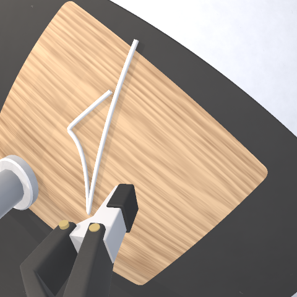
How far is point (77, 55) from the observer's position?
0.26 meters

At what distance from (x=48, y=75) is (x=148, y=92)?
0.14 metres

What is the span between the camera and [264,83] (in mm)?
990

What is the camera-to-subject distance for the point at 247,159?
0.26m

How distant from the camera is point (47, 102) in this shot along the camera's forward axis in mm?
284

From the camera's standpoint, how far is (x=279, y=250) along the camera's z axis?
298 mm

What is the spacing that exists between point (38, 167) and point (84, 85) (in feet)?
0.48

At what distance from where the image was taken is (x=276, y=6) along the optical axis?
858 millimetres

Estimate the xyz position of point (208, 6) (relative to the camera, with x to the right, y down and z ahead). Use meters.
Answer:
(0.270, -0.725, 0.929)

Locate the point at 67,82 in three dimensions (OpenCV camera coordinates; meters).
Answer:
(-0.111, -0.086, 0.272)

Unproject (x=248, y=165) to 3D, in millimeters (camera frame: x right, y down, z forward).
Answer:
(130, 22, 266)

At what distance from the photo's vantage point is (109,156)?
0.29m

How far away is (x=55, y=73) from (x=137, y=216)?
0.23 metres

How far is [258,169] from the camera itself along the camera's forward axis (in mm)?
266

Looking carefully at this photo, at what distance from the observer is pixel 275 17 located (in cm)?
87.7

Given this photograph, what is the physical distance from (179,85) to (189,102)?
0.93 inches

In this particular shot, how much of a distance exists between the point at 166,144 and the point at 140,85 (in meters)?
0.08
